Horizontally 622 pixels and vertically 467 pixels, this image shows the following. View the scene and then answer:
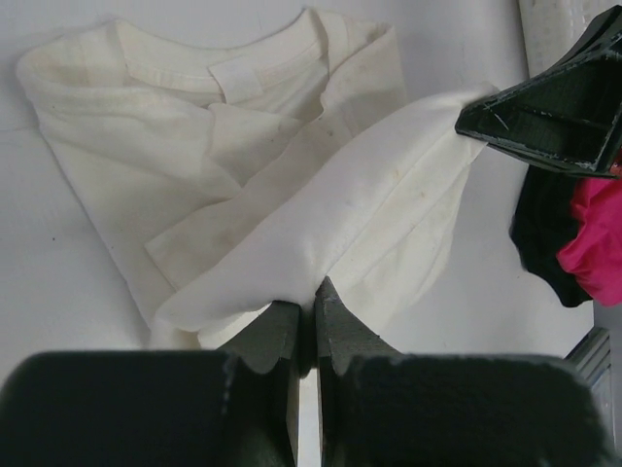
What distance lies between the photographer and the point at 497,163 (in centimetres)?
42.8

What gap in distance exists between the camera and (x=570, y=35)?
38.5 centimetres

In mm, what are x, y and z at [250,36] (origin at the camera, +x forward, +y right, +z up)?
(250, -42, 134)

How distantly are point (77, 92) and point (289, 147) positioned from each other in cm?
12.9

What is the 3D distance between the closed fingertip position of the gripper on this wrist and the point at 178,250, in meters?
0.108

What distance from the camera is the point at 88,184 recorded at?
0.204 m

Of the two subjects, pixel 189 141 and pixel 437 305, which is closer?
pixel 189 141

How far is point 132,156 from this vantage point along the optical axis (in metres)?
0.213

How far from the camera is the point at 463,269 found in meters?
0.407

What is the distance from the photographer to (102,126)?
204mm

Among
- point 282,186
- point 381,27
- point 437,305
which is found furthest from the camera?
point 437,305

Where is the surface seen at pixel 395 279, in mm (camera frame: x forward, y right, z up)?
(288, 61, -30)

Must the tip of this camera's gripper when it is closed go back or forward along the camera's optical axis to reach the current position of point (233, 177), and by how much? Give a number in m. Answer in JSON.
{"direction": "forward", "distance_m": 0.098}

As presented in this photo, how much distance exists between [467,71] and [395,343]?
0.921ft

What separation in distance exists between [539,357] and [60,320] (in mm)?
232

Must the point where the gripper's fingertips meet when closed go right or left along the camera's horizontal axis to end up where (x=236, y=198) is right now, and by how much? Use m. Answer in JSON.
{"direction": "left", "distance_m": 0.047}

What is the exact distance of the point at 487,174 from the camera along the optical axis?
0.419 meters

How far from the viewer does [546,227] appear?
0.441 m

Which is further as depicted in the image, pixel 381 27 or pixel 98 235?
pixel 381 27

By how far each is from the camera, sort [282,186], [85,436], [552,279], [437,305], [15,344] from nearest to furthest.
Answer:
[85,436] → [15,344] → [282,186] → [437,305] → [552,279]

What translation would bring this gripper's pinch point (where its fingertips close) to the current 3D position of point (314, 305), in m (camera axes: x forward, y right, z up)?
(-0.032, 0.002, -0.003)

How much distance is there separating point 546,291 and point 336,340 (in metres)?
0.546

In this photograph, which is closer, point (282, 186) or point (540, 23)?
point (282, 186)

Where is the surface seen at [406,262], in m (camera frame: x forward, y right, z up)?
(0.287, 0.070, -0.017)

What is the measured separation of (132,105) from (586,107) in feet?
0.848

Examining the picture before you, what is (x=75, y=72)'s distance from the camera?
0.196 metres

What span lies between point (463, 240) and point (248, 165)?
25.6cm
